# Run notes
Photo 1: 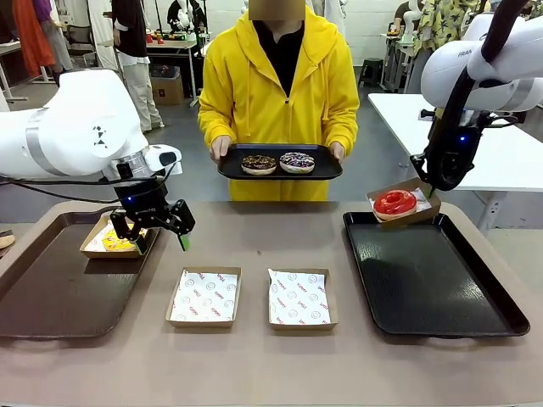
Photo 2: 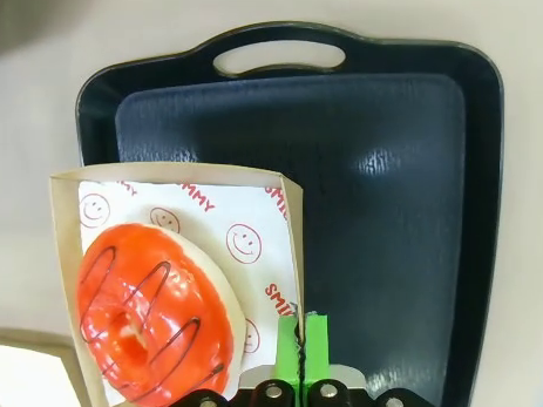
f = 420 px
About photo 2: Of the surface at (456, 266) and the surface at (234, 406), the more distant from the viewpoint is the surface at (456, 266).
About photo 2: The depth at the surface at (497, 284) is 0.299 m.
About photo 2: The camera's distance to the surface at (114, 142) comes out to 0.302 m.
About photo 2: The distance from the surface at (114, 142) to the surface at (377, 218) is 0.201 m.
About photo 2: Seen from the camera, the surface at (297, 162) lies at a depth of 0.292 m.
